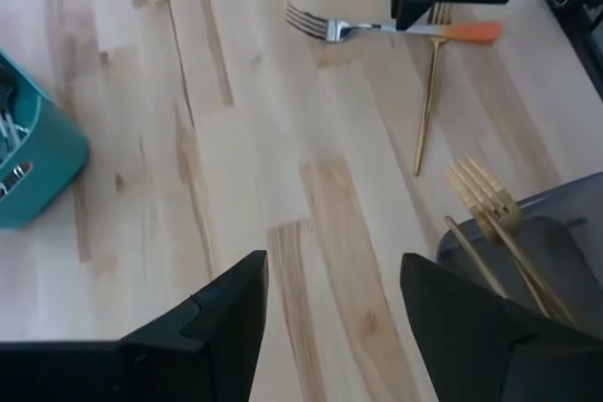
1. Right or left — which way should the gripper go to back away from the green tray at pixel (51,150)?
Right.
2. Taking the green tray at pixel (51,150) as the fixed target, in which direction, right or left, must the gold fork at pixel (489,201) travel within the frame?
Left.
3. If the gripper were moved 6 cm forward, would its fingertips pass beyond the gold fork at pixel (489,201)? (yes/no)
No.
4. After a forward step of 40 cm, would the gripper's fingertips sit beyond the green tray at pixel (51,150)? (yes/no)
Yes.
